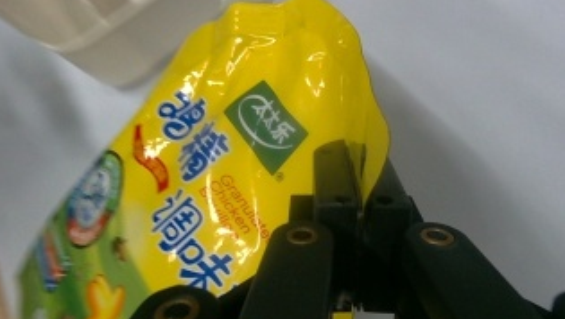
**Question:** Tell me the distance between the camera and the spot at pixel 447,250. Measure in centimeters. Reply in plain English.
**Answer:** From where the picture was taken, the spot at pixel 447,250 is about 6.7 cm away.

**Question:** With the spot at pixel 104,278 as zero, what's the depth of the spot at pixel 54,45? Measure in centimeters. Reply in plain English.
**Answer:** Subtracting the depth of the spot at pixel 104,278 from that of the spot at pixel 54,45 gives 5.8 cm.

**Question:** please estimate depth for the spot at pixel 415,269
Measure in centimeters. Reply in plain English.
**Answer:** The spot at pixel 415,269 appears at a camera distance of 6.6 cm.

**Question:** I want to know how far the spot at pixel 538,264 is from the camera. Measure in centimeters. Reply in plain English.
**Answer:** From the look of it, the spot at pixel 538,264 is 15.6 cm from the camera.

